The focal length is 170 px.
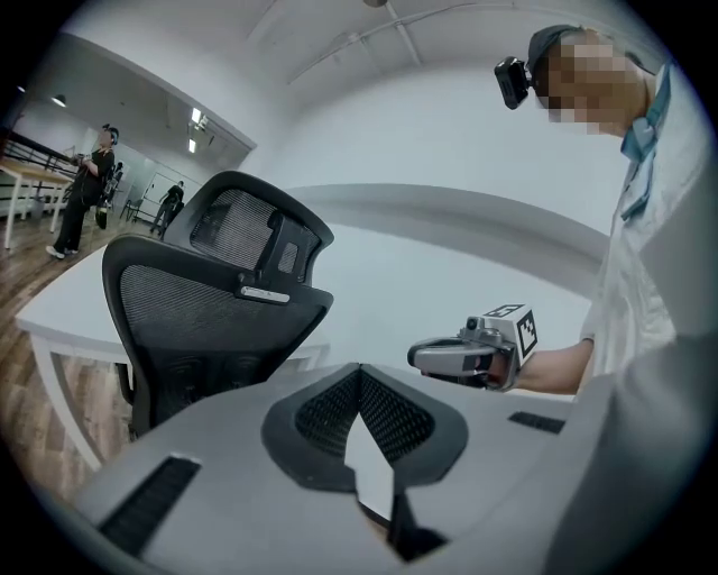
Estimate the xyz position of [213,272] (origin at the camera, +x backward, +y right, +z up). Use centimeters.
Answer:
(-20.1, -21.4, 2.0)

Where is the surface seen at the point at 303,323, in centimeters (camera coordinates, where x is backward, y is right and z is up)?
(-44.1, -15.5, -10.3)

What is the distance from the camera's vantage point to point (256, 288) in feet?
0.796

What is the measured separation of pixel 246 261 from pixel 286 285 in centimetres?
8.1

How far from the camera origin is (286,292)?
0.294 meters

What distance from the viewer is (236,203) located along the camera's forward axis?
8.37 inches

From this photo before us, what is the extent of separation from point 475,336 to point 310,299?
1.145ft

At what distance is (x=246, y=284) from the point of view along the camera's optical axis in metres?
0.229

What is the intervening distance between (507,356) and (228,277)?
0.450 m

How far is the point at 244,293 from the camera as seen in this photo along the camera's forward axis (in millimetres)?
231

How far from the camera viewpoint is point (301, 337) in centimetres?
46.8

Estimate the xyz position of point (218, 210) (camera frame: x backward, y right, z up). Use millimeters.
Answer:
(-203, -220, 117)

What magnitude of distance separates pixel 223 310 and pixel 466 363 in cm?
39.8

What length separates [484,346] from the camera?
0.227 m

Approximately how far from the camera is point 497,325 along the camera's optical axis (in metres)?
0.236

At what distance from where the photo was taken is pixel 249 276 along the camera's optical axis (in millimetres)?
232

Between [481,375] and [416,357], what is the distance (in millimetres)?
122
